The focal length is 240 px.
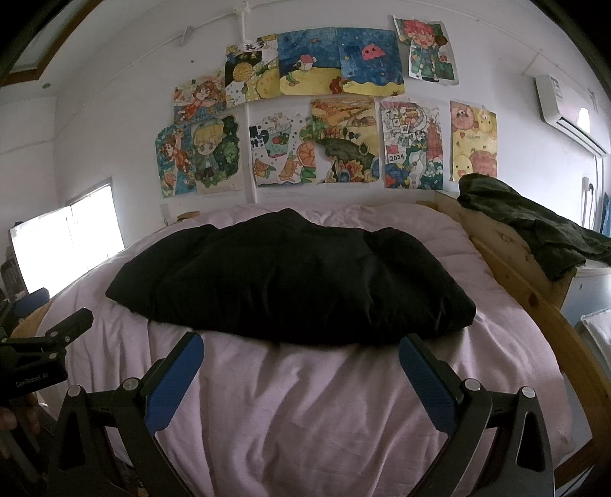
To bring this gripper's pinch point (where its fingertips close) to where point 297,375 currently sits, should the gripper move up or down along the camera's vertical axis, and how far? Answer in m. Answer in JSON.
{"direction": "down", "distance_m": 0.074}

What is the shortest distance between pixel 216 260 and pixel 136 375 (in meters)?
0.178

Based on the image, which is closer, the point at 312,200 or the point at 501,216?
the point at 501,216

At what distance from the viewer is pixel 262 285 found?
0.241 metres

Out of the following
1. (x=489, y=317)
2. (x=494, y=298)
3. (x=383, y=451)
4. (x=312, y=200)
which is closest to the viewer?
(x=383, y=451)

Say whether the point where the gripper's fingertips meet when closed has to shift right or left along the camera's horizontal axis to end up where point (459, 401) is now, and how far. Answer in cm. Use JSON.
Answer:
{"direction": "right", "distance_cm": 5.1}

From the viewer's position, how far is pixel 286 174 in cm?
89.5

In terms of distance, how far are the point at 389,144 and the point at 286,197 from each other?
47.2 cm

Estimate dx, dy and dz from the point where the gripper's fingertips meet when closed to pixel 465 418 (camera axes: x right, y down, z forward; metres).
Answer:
(0.049, 0.011, -0.082)

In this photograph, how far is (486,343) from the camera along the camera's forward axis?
0.179 meters

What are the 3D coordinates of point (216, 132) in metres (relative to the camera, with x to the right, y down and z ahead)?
(-0.379, -0.573, 0.857)

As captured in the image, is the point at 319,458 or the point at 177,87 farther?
the point at 177,87

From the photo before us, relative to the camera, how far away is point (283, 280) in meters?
0.241

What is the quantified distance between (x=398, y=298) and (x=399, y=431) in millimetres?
127

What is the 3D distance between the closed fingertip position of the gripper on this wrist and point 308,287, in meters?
0.104

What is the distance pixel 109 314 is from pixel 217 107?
92.5 centimetres

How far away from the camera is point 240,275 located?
25.2 cm

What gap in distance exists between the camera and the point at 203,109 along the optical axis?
2.666 ft

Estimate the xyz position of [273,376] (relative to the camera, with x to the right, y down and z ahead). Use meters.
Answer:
(-0.030, 0.112, 0.214)

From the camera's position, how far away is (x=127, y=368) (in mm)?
203

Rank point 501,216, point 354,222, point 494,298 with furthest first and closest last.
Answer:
point 354,222, point 501,216, point 494,298

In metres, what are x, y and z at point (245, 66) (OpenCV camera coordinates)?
(-0.240, -0.816, 0.693)

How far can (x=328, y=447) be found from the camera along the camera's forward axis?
0.492 ft

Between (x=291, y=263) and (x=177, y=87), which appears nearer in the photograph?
(x=291, y=263)

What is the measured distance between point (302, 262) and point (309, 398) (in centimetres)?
14.1

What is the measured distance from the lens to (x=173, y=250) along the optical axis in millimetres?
364

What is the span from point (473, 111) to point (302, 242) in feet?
3.318
